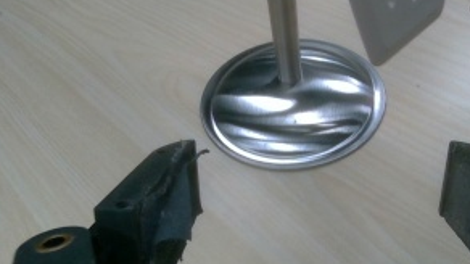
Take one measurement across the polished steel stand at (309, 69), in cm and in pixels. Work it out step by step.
Actual size ~ 12.5 cm
Edge pixels: (253, 48), (384, 99)
Size in pixels = sqrt((384 - 253)**2 + (99 - 48)**2) = 141 px
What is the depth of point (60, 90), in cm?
31.3
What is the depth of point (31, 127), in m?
0.29
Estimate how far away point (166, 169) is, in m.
0.08
